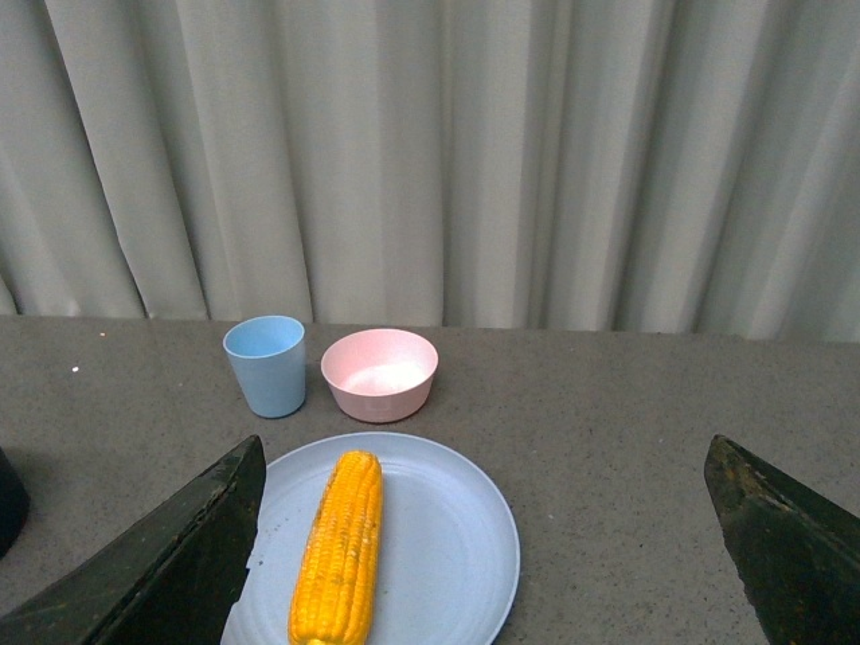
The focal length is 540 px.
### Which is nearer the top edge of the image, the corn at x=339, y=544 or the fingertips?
the fingertips

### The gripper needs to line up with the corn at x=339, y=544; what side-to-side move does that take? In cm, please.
left 6.8 cm

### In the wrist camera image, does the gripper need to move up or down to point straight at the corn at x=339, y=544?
down

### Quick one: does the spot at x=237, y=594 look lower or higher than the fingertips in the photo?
lower

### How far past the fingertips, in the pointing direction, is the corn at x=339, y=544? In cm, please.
15.5 cm

